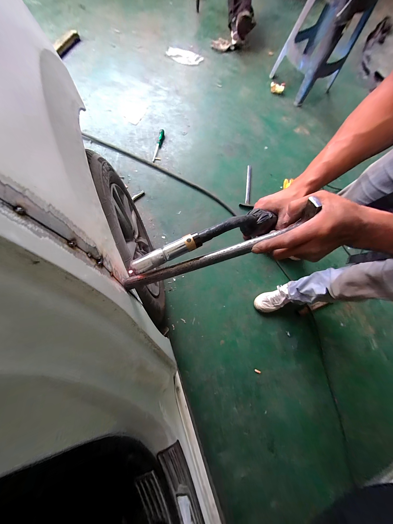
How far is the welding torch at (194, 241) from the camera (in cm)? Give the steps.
Edges: (130, 265), (276, 216)
True size ≈ 24.8 cm
Size in the image = √((276 − 130)² + (265 − 216)²) = 154 px
Focal length ≈ 170 px
Distance from the camera = focal length × true size ÷ size in the image = 170 × 24.8 ÷ 154 = 27.4 cm
